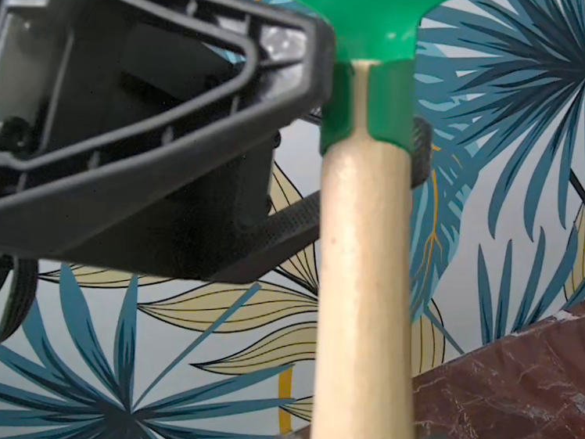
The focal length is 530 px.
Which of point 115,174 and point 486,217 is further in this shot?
point 486,217

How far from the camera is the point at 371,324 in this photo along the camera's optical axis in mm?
87

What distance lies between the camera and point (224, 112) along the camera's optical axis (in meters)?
0.098

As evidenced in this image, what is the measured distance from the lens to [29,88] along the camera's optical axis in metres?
0.119

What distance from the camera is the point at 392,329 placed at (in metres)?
0.088

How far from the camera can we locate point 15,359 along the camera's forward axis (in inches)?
24.32

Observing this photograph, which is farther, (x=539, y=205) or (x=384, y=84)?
(x=539, y=205)

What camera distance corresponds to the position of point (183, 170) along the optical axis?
10.3 centimetres

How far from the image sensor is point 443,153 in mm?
640

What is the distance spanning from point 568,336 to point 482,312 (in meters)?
0.125

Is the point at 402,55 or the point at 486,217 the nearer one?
the point at 402,55

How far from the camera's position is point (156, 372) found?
647mm

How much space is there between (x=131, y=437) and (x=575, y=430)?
48.0 cm

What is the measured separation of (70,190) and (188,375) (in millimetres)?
579

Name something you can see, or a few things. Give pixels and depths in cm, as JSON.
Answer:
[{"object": "rake", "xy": [364, 204], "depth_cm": 9.2}]

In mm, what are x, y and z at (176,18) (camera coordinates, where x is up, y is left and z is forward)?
(38, 23, 106)

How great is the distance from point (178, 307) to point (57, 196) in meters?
0.540

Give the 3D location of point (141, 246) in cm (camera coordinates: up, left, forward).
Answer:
(-0.6, 3.8, 14.7)
